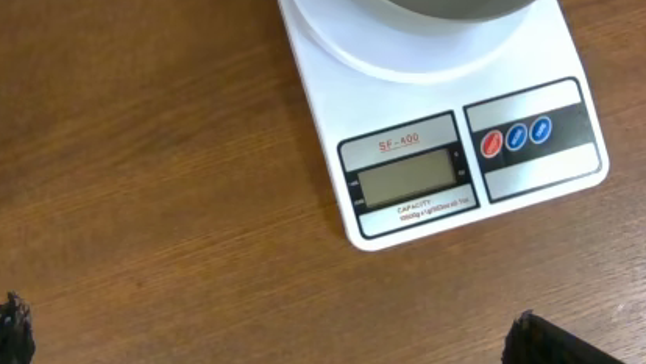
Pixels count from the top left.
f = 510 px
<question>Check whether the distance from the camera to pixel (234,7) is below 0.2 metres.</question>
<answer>no</answer>
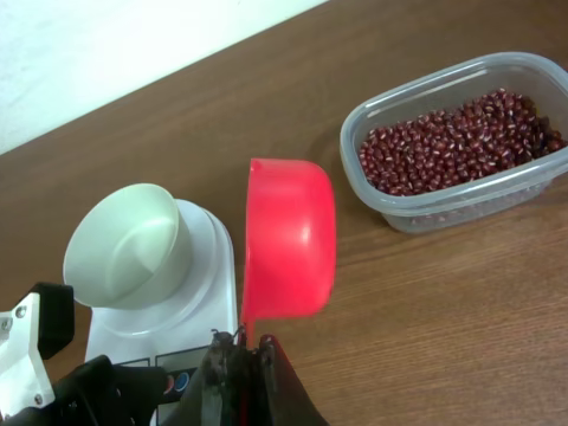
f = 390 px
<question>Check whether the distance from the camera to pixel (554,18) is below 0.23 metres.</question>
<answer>no</answer>
